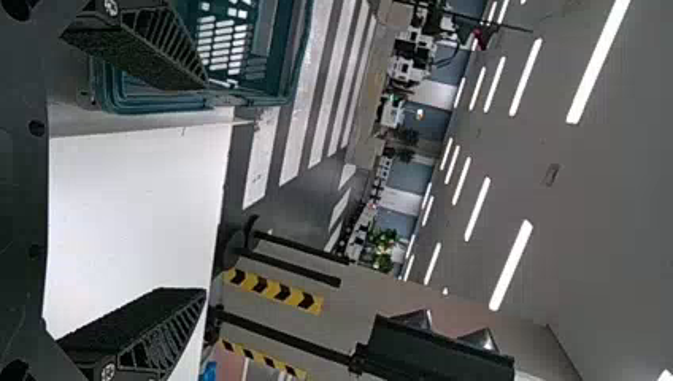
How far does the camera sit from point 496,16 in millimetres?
9653

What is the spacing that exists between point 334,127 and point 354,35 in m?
1.224

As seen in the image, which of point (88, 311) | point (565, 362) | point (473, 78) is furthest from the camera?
point (473, 78)

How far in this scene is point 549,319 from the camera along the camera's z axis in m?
2.991

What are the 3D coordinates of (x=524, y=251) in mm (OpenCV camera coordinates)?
(2133, 714, 3887)

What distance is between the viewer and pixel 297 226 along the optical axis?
4580 mm

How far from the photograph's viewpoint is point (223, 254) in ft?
8.359

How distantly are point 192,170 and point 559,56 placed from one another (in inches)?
211.50

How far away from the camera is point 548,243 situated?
341.2 cm

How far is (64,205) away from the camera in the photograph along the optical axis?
14.14 inches

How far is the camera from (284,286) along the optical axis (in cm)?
262.1

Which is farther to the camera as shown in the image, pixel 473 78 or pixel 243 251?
pixel 473 78

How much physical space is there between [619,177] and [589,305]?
1011 mm

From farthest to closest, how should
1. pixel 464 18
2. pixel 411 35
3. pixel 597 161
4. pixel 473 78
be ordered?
1. pixel 473 78
2. pixel 411 35
3. pixel 464 18
4. pixel 597 161

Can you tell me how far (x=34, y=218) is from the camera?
12.3cm

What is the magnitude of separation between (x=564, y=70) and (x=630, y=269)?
295.6cm

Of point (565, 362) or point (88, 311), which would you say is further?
point (565, 362)

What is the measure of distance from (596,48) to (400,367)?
12.676 ft

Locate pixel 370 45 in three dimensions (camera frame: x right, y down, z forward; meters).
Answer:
(0.587, -2.495, 5.954)

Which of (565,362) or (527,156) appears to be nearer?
(565,362)

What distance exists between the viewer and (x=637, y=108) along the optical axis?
265.2 cm

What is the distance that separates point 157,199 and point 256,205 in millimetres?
2494

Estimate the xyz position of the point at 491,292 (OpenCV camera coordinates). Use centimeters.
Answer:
(204.3, 137.8, 453.1)
